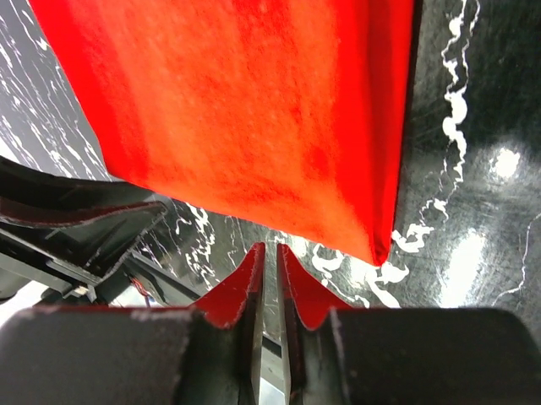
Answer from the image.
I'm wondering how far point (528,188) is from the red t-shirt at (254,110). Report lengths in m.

0.119 m.

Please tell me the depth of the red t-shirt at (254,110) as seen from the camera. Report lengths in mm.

164 mm.

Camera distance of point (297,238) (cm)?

22.5 cm.

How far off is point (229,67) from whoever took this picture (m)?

0.157 m.

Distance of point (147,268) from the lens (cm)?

53.2 cm.

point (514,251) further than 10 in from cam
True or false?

False.

